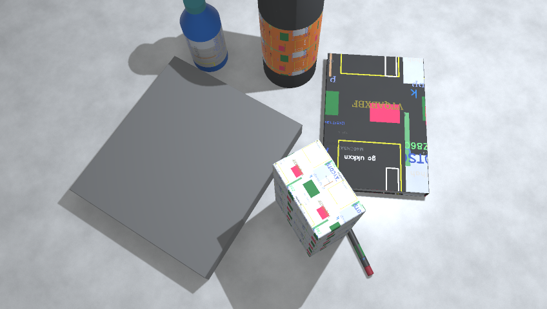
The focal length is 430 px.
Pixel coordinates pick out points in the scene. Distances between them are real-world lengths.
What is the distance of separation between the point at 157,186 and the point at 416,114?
1.323 feet

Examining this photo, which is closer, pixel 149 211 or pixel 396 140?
pixel 149 211

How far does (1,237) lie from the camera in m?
0.63

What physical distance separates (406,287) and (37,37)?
729 mm

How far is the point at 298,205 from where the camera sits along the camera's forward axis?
46.6 centimetres

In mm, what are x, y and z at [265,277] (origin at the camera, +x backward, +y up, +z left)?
(-605, -174, 11)

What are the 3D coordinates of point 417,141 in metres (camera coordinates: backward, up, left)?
(-0.648, 0.020, -0.217)

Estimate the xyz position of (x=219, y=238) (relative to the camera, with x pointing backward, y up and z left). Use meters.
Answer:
(-0.590, -0.115, 0.074)

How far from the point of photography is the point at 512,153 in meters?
0.66

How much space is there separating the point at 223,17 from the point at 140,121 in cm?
24.5

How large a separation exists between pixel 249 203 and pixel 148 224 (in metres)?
0.14

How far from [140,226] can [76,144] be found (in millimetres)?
191

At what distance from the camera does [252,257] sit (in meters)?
0.61

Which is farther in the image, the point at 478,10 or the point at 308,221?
the point at 478,10

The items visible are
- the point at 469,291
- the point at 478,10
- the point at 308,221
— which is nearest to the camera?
the point at 308,221

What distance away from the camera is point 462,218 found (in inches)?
24.63

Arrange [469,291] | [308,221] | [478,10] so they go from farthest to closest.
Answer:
[478,10] → [469,291] → [308,221]

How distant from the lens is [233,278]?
23.83 inches

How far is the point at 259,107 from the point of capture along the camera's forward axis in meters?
0.66

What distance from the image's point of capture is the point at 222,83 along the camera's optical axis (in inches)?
26.43

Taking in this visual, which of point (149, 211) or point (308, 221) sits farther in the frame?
point (149, 211)

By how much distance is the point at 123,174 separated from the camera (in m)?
0.62

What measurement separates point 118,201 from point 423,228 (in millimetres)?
439
